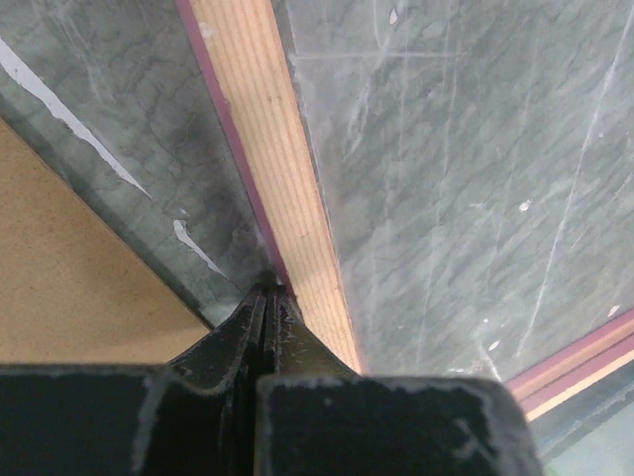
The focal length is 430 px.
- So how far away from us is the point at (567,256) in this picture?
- 231mm
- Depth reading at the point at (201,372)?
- 73mm
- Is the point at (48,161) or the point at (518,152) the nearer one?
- the point at (48,161)
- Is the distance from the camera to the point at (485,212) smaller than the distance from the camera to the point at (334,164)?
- no
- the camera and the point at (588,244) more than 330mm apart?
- no
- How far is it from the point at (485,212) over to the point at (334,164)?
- 80mm
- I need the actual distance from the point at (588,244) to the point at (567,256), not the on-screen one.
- 14mm
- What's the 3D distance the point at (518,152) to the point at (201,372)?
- 150mm
